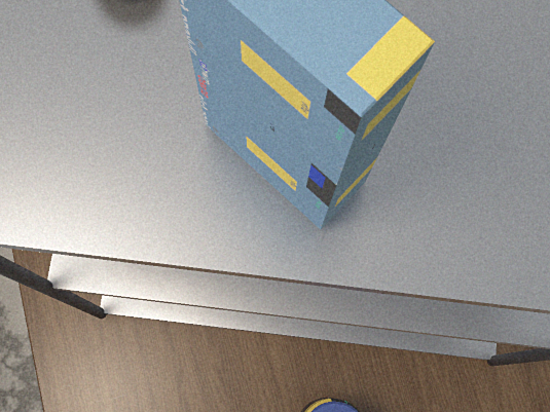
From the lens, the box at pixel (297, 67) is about 25 centimetres away.
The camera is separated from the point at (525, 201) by 42 centimetres.
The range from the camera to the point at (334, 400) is 72 centimetres.
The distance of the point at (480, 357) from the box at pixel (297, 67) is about 62 centimetres.
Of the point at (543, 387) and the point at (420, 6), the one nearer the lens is the point at (420, 6).
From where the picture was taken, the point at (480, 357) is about 80 centimetres away.
